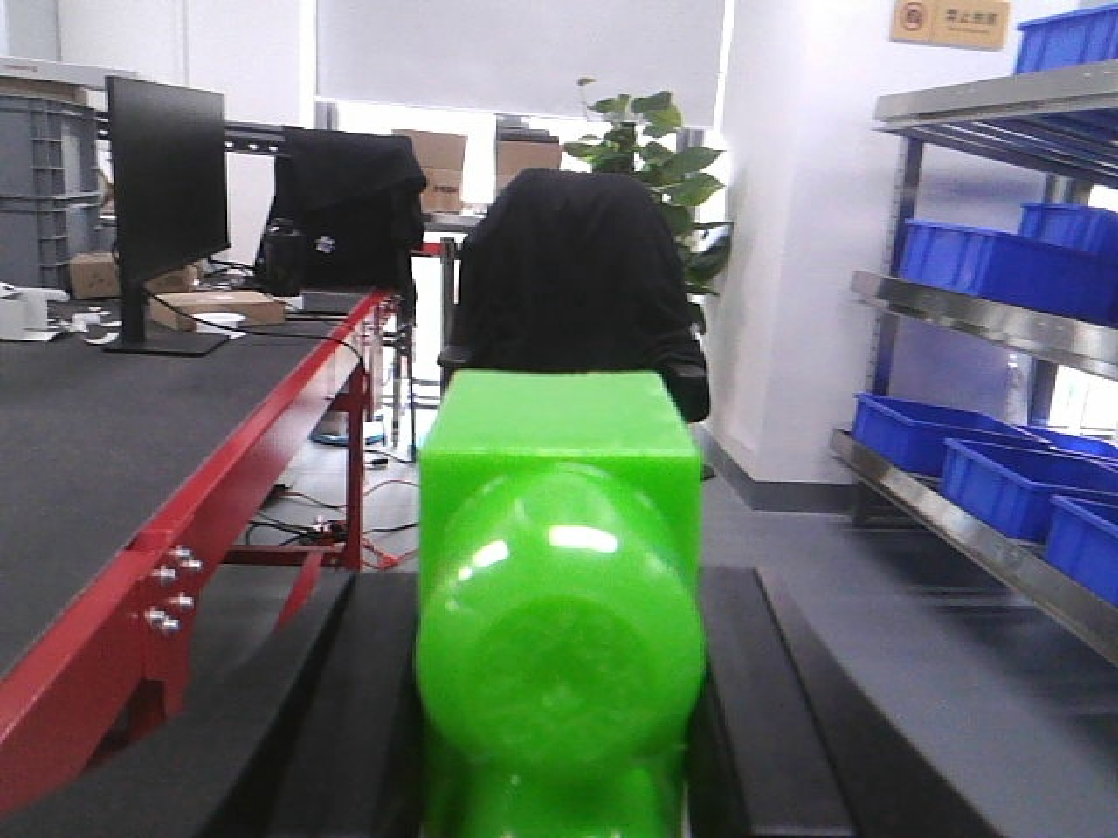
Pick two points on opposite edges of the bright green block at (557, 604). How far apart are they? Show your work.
Real size ≈ 2.8 cm
Edge pixels: (421, 604), (696, 604)
Size in pixels = 696 − 421 = 275 px
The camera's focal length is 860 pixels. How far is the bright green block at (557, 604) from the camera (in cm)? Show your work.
Distance = focal length × real size / size in pixels = 860 × 2.8 / 275 = 8.8 cm
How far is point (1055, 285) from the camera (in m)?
2.206
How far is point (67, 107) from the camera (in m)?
2.035
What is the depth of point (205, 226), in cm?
170.0
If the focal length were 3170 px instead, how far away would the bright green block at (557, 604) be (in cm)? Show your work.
Distance = focal length × real size / size in pixels = 3170 × 2.8 / 275 = 32.3 cm
